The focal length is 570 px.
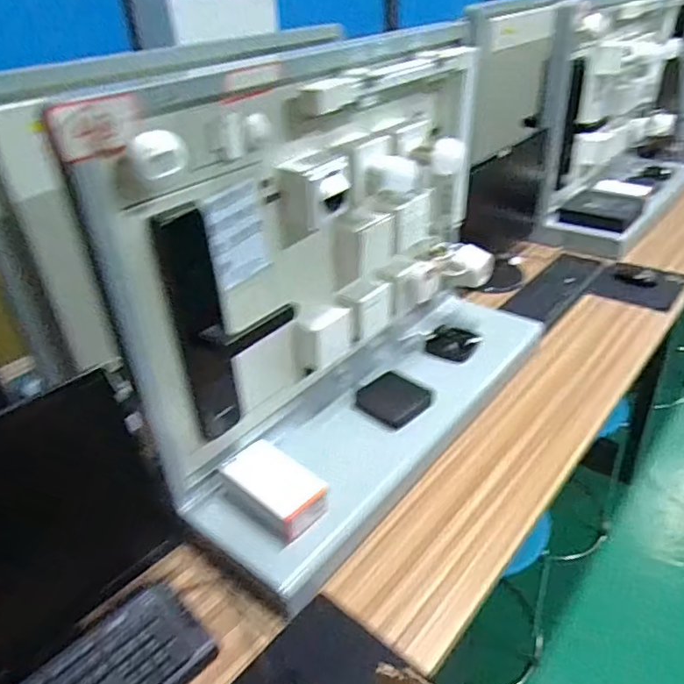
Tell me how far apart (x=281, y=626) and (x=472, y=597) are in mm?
275

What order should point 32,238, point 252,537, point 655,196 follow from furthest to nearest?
1. point 655,196
2. point 32,238
3. point 252,537

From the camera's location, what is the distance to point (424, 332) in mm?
1293

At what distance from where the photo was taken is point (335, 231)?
105.5 cm

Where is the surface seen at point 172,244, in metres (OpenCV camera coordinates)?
(-0.224, -0.129, 0.754)

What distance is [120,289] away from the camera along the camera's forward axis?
720 millimetres

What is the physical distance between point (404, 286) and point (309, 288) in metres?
0.216

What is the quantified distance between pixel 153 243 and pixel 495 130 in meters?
1.492

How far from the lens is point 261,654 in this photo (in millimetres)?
760

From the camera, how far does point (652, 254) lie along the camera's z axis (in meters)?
1.709

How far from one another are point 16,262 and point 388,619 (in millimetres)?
827

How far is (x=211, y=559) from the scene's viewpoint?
2.883ft

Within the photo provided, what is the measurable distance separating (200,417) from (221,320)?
0.532 feet

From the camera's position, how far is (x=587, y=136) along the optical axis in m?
1.915

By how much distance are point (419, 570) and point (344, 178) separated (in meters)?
0.605

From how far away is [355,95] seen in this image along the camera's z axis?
0.853m

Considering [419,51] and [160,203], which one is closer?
[160,203]

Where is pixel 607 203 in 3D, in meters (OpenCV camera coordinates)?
(0.883, -0.460, 1.893)

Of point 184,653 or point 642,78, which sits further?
point 642,78

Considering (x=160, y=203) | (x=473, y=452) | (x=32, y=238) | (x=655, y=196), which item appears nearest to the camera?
(x=160, y=203)

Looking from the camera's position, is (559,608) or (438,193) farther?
(559,608)

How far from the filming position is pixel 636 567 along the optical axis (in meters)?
1.761

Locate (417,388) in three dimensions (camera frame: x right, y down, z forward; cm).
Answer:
(14.7, 8.9, 110.1)
